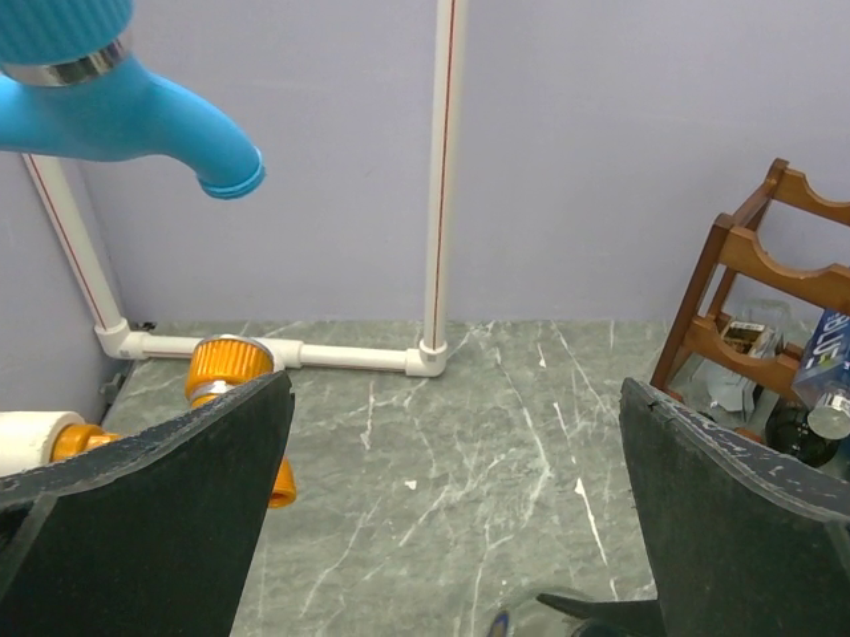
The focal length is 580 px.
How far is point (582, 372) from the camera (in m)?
0.753
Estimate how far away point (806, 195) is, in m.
0.671
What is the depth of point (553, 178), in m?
0.707
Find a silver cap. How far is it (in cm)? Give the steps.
Pixel: (833, 417)
Opposite edges: (822, 436), (847, 396)
Size in the image = √((847 − 822)² + (436 − 396)²) = 47 px
Real size ≈ 3.9 cm
Depth = focal length × real size ÷ size in the image = 580 × 3.9 ÷ 47 = 48.1 cm
